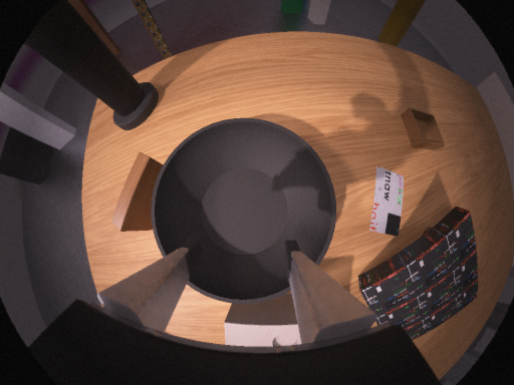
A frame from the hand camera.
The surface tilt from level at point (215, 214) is 0°.
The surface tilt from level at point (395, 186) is 0°.
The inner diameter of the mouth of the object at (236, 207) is 15.8 cm.
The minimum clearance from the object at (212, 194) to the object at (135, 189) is 1.3 cm.
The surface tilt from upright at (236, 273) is 42°.
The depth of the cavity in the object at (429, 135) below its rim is 2.4 cm.
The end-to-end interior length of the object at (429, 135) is 7.7 cm.
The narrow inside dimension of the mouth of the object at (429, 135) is 5.6 cm.
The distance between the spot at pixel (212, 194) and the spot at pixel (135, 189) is 8.4 cm.
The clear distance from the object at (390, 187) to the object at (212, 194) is 8.3 cm.
